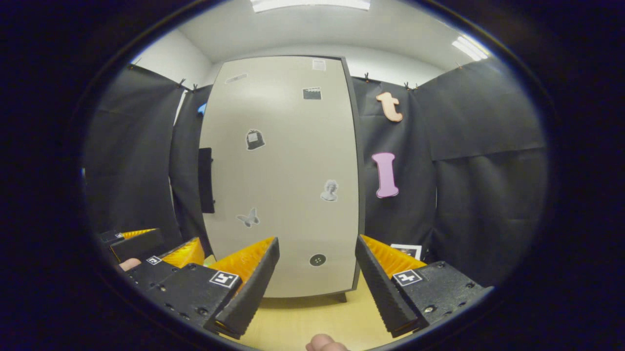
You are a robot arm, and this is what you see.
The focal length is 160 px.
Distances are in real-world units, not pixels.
point-to-point distance pixel (308,228)–pixel (298,159) - 0.17 metres
closer to viewer pixel (377,205) vs pixel (298,159) - pixel (298,159)
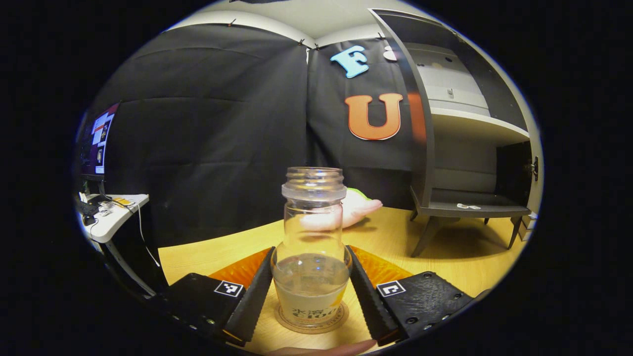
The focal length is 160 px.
point-to-point distance pixel (293,136)–pixel (440,111) - 0.82 metres
closer to viewer pixel (216,133) vs pixel (339,93) - pixel (216,133)
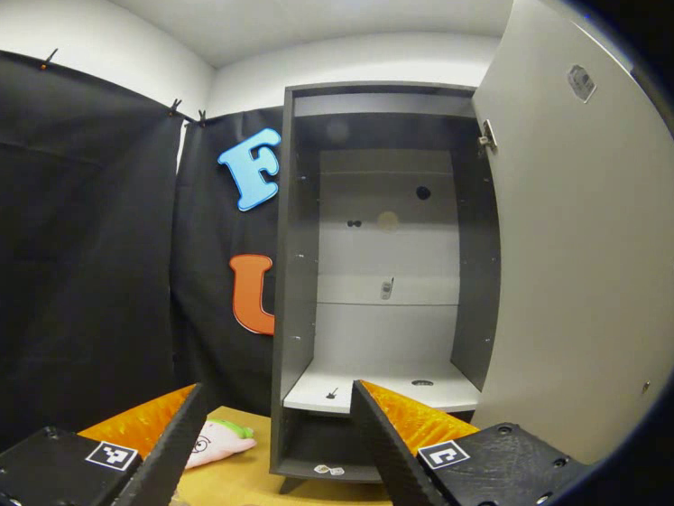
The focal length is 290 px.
point-to-point distance pixel (117,227)–pixel (497,388) - 1.16 metres
closer to viewer pixel (497,388) vs pixel (371,266) - pixel (497,388)
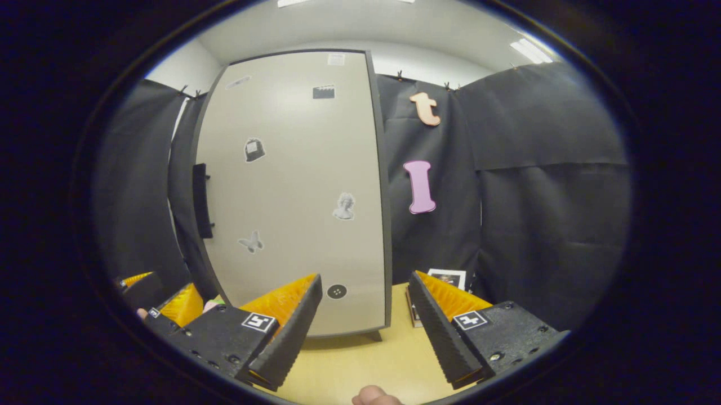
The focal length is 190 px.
point-to-point distance pixel (296,257)–pixel (341,141) - 0.24 metres
